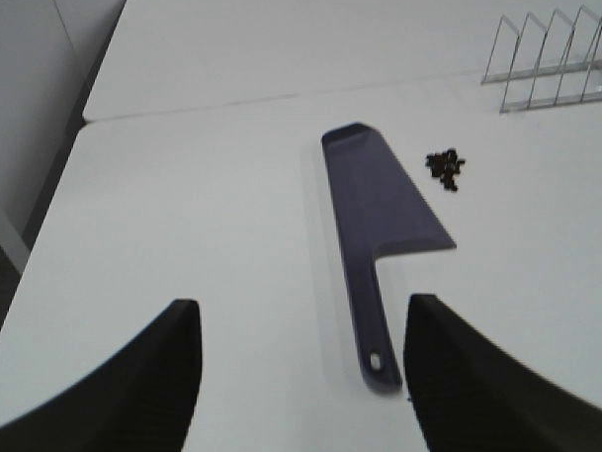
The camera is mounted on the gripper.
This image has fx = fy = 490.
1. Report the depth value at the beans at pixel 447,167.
roughly 540 mm
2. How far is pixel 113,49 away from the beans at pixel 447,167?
roughly 593 mm
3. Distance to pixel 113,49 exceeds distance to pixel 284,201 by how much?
roughly 276 mm
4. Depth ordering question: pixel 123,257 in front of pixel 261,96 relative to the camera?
yes
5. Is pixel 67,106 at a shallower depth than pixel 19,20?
no
